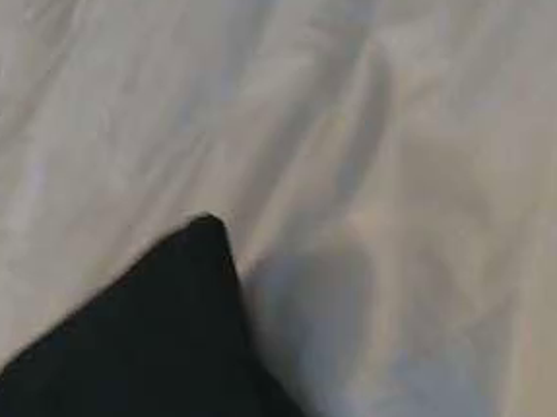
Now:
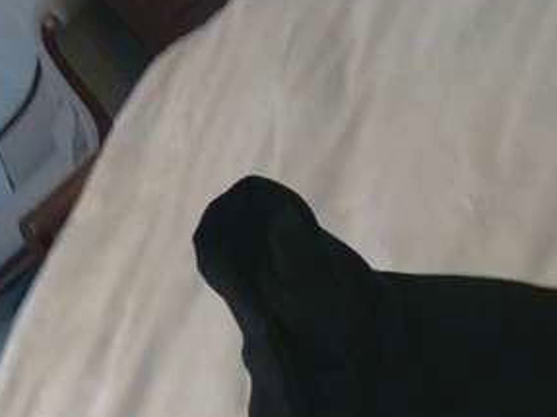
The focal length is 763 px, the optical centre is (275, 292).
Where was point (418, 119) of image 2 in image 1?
[103, 50]
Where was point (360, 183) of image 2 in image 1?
[48, 111]
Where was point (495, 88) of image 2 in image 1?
[158, 18]
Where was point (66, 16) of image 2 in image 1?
out of view
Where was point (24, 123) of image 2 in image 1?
out of view
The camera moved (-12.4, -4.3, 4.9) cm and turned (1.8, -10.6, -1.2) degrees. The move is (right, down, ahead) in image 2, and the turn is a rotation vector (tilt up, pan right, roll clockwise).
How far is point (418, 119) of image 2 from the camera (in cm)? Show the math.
Match in image 1: (103, 50)
Lens distortion: small
Without the rotation = (103, 50) rotated by (-1.8, 10.6, 1.2) degrees = (253, 79)
Disparity in x = 253 − 418 = -165 px
Pixels from centre = 253 − 275 = -22 px
Depth = (focal length × move right − pixels from centre × move ahead) / disparity = (763 × (-12.4) − (-22) × 4.9) / (-165) = (-9461.2 − (-107.8)) / (-165) = -9353.4 / (-165) = 56.7 cm
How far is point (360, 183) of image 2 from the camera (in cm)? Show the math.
Match in image 1: (48, 111)
Lens distortion: small
Without the rotation = (48, 111) rotated by (-1.8, 10.6, 1.2) degrees = (200, 139)
Disparity in x = 200 − 360 = -160 px
Pixels from centre = 200 − 275 = -75 px
Depth = (focal length × move right − pixels from centre × move ahead) / disparity = (763 × (-12.4) − (-75) × 4.9) / (-160) = (-9461.2 − (-367.5)) / (-160) = -9093.7 / (-160) = 56.8 cm
